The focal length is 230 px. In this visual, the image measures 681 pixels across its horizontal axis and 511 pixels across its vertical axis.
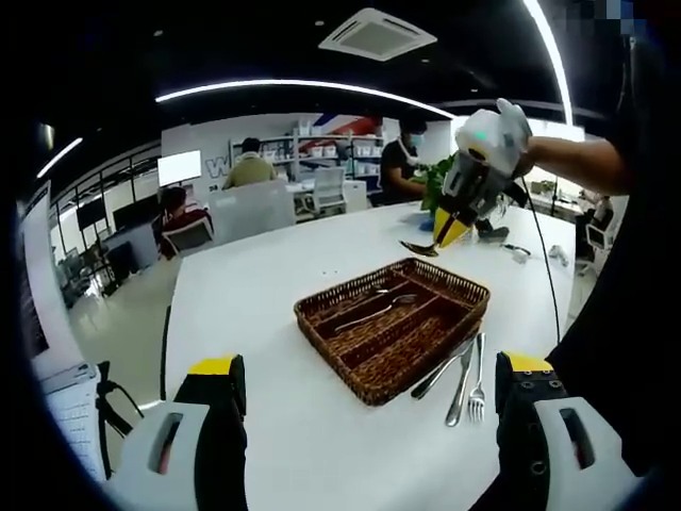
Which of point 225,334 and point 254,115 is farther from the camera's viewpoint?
point 254,115

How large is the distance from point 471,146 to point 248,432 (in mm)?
443

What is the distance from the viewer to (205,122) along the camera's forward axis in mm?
3696

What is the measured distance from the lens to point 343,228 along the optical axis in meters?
1.04

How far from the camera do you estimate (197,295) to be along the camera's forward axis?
52.1 centimetres

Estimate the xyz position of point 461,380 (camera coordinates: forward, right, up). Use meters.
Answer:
(0.294, 0.157, -0.187)

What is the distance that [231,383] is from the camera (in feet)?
0.25

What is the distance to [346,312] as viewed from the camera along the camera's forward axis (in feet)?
1.37

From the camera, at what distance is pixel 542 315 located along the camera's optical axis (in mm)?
400

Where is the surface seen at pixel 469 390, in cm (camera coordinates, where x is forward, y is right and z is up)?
(27.3, 16.5, -19.6)

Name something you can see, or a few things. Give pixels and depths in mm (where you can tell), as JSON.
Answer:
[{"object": "cable", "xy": [517, 251]}, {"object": "knife", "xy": [438, 373], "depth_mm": 314}, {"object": "white table", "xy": [266, 287], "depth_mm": 564}, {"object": "green plant", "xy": [434, 182], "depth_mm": 820}, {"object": "brown wicker tray", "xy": [460, 290], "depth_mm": 496}, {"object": "fork", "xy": [478, 388], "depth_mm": 274}]

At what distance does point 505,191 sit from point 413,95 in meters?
5.70

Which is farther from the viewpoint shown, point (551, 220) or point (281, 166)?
point (281, 166)

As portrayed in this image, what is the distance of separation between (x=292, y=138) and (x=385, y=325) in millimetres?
5792

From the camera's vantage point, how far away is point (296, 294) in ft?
1.76

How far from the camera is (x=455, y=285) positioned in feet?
1.66

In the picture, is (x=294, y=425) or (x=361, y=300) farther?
(x=361, y=300)

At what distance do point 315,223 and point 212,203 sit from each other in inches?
22.66
